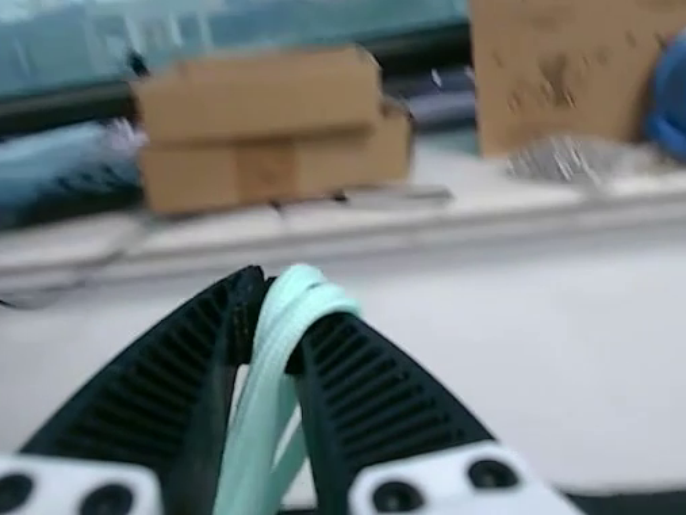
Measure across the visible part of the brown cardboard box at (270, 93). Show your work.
Actual size ≈ 16.7 cm
Edge pixels: (138, 106), (379, 84)
Size in pixels = √((379 - 138)² + (106 - 84)²) = 242 px
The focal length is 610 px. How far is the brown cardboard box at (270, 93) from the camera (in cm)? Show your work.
Distance = focal length · actual size / size in pixels = 610 · 16.7 / 242 = 42.1 cm
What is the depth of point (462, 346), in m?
0.493
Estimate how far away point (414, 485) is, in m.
0.076
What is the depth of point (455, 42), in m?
0.719
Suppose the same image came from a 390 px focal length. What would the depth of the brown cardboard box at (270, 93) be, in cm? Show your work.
Distance = focal length · actual size / size in pixels = 390 · 16.7 / 242 = 26.9 cm
